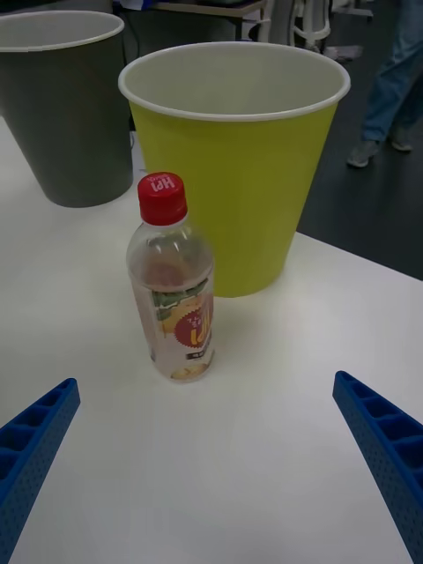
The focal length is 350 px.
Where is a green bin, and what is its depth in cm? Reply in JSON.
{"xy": [234, 167], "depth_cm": 28.5}
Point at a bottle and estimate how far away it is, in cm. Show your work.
Pixel: (177, 290)
Opposite edges: (129, 277), (212, 277)
Size in pixels = 212 - 129 = 83 px
Physical size ≈ 6.3 cm
Depth = focal length · physical size / size in pixels = 350 · 6.3 / 83 = 26.6 cm
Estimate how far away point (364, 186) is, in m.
1.889
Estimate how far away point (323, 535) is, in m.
0.264
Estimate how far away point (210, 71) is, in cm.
39.7
